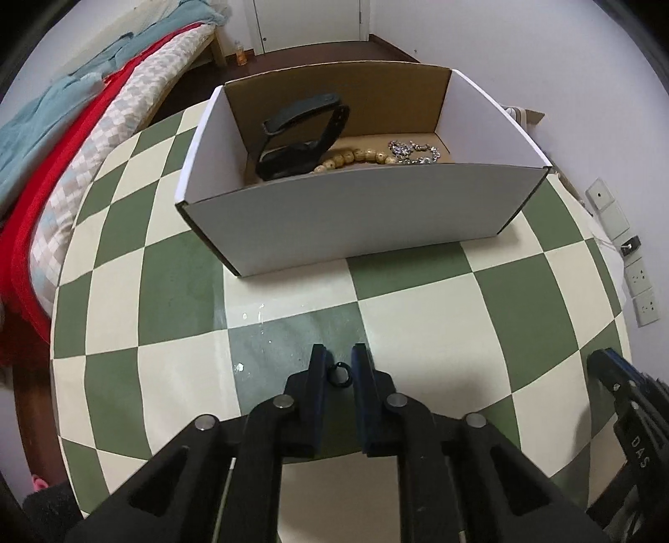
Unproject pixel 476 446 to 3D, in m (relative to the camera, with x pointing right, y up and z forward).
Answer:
(0.040, -0.047, 0.054)

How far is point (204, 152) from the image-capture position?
105mm

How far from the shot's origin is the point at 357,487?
0.104m

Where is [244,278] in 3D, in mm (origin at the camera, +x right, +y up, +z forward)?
(-56, 3, 150)

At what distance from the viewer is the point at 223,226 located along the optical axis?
0.101 m

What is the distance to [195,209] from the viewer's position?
3.44 inches

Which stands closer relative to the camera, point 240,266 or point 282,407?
point 282,407

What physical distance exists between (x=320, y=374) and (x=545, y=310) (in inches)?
6.21

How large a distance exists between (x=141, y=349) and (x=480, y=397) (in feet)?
0.710

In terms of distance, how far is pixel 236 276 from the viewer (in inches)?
5.82

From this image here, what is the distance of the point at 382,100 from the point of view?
163 mm

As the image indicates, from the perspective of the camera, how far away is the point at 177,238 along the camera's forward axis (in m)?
0.164

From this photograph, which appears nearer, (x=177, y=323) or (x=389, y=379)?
(x=389, y=379)

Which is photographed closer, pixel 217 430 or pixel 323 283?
pixel 217 430

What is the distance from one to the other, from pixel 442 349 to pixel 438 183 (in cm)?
8.7

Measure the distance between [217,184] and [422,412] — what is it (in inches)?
5.59

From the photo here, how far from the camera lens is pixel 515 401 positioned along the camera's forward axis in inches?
4.53

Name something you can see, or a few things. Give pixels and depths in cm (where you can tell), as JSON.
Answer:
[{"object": "small black ring", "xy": [340, 374]}, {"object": "checked tabletop", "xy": [418, 301], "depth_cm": 14.1}]
